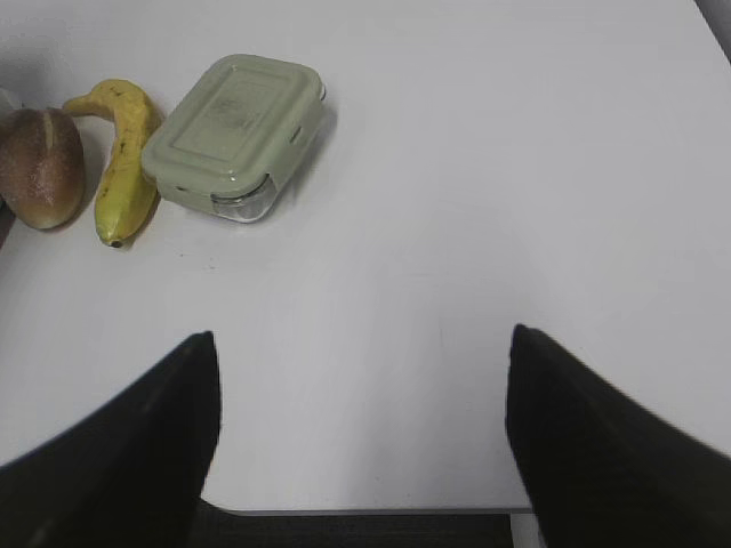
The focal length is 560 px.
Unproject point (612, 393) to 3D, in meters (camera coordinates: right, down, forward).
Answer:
(0.040, 0.023, 0.092)

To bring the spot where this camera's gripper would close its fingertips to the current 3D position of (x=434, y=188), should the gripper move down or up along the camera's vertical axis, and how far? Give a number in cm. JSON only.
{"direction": "up", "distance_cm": 7.7}

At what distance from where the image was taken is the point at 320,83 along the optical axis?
441 millimetres

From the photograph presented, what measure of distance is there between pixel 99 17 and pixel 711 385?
66.6 cm

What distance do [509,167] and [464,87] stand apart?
4.13 inches

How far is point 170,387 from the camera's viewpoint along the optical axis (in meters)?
0.094

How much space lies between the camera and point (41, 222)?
430 millimetres

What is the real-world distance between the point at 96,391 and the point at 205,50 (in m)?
0.358

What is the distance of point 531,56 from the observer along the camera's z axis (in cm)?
53.1

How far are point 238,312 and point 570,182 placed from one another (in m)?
0.273

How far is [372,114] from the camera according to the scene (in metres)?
0.502

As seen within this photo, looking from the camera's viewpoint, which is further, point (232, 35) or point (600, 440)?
point (232, 35)

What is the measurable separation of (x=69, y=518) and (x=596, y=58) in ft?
1.840

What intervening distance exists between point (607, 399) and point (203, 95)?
411mm

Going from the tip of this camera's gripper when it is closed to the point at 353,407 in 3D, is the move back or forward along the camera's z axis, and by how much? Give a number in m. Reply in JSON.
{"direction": "forward", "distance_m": 0.231}

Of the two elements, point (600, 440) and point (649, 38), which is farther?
point (649, 38)

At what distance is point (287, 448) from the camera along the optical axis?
0.341 metres

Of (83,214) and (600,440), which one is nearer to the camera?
(600,440)

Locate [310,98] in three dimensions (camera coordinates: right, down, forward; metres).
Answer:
(-0.044, -0.118, 0.430)

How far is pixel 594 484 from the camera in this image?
0.267 feet

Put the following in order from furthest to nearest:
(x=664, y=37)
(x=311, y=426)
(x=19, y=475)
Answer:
(x=664, y=37) → (x=311, y=426) → (x=19, y=475)

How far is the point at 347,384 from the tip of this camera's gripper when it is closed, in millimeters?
248

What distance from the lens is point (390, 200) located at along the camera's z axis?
445mm

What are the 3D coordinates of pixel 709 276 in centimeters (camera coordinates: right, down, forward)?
(23.3, 1.6, 38.5)

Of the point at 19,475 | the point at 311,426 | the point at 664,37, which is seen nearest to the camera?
the point at 19,475

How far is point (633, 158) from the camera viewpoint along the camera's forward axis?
1.477 ft

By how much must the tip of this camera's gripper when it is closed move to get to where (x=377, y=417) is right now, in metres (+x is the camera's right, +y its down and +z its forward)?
(0.007, 0.076, 0.227)
